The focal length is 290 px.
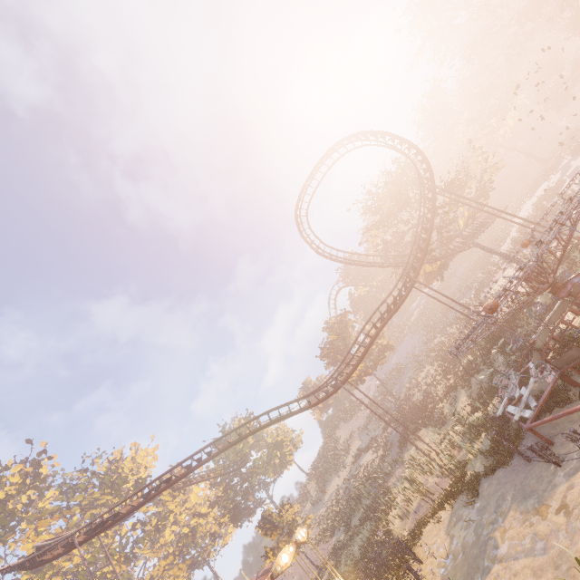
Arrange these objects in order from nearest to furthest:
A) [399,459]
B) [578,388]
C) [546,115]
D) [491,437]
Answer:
[578,388], [491,437], [399,459], [546,115]

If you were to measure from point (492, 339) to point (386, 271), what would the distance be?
53.4 meters

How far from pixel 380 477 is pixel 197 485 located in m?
36.5

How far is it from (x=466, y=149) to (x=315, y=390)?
54.7 metres

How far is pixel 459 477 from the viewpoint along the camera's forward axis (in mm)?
15922

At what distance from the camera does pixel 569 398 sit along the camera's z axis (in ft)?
38.8

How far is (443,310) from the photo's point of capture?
5319 centimetres

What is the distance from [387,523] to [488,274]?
36435 millimetres

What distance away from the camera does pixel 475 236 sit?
33.5m

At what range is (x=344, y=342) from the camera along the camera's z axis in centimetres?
4328

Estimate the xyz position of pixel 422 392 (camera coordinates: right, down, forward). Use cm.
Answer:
(1697, 1315, 3706)

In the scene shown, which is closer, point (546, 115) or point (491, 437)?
point (491, 437)

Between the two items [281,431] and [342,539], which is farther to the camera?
[281,431]

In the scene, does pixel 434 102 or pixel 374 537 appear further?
pixel 434 102

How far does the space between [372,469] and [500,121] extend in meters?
61.4

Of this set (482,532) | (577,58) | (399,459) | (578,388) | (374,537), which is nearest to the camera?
(482,532)

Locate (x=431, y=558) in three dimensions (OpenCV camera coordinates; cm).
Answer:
(642, 1216, 1312)

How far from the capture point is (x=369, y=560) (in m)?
20.8

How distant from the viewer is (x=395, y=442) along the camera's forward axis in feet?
112

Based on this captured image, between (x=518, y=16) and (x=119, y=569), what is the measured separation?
9545 cm

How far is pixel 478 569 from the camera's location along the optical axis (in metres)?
9.68

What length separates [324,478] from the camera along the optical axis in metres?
51.4

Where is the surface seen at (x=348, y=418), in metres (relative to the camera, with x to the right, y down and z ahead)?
(12.65, 27.75, 62.75)
